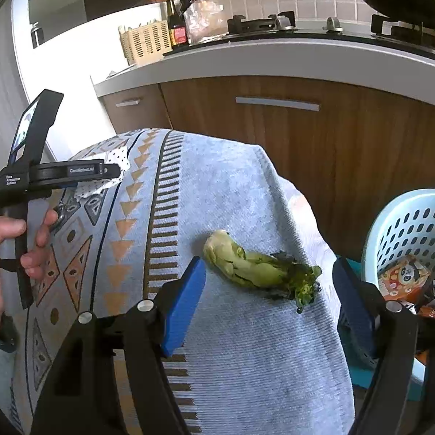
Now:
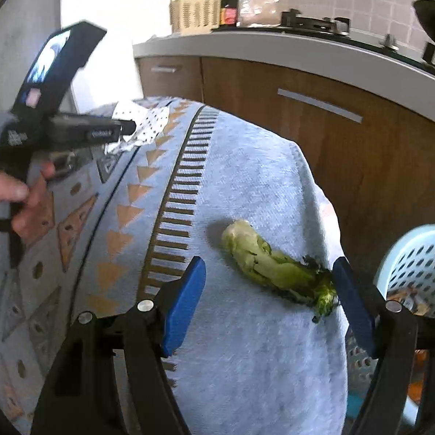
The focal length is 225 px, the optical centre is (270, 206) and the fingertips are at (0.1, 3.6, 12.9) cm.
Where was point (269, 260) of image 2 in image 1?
[246, 263]
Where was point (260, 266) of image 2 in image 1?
[239, 270]
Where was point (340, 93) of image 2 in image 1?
[294, 87]
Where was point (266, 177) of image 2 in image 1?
[235, 185]
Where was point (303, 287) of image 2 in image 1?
[279, 284]
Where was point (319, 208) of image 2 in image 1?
[289, 202]
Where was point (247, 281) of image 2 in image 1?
[233, 285]
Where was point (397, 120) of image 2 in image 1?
[355, 99]
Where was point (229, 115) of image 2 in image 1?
[194, 134]
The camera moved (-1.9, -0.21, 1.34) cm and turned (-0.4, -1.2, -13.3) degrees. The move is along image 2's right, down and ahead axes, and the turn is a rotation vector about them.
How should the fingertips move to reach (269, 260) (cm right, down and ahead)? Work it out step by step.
Same point in image 1: (246, 263)
Lens distortion: small
With the camera's turn undone = (246, 263) rotated by (0.4, 1.2, 13.3) degrees = (239, 255)
Disparity in x = 239 - 269 = -30 px
Pixels from centre = 239 - 270 = -31 px
Depth = (focal length * move right - pixels from centre * move ahead) / disparity = (225 * (-1.9) - (-31) * 1.34) / (-30) = (-427.5 - (-41.54)) / (-30) = -385.96 / (-30) = 12.9 cm
Right of the camera = (x - centre x) * depth / focal length = (269 - 270) * 12.9 / 225 = -0.1 cm
Down from the camera = (y - centre y) * depth / focal length = (260 - 206) * 12.9 / 225 = 3.1 cm
Offset = (right, down, depth) - fingertips = (-0.1, 3.1, 12.9) - (0.1, 3.6, 12.9) = (-0.2, -0.5, 0.0) cm
Between the fingers? yes
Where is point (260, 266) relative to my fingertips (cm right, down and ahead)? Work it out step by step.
Same point in image 1: (239, 270)
Lens distortion: small
With the camera's turn undone = (239, 270) rotated by (0.4, 1.2, 13.3) degrees = (230, 260)
Disparity in x = 230 - 260 = -30 px
Pixels from centre = 230 - 270 = -40 px
Depth = (focal length * move right - pixels from centre * move ahead) / disparity = (225 * (-1.9) - (-40) * 1.34) / (-30) = (-427.5 - (-53.6)) / (-30) = -373.9 / (-30) = 12.5 cm
Right of the camera = (x - centre x) * depth / focal length = (260 - 270) * 12.5 / 225 = -0.6 cm
Down from the camera = (y - centre y) * depth / focal length = (266 - 206) * 12.5 / 225 = 3.3 cm
Offset = (right, down, depth) - fingertips = (-0.6, 3.3, 12.5) - (0.1, 3.6, 12.9) = (-0.7, -0.3, -0.4) cm
Between the fingers? yes
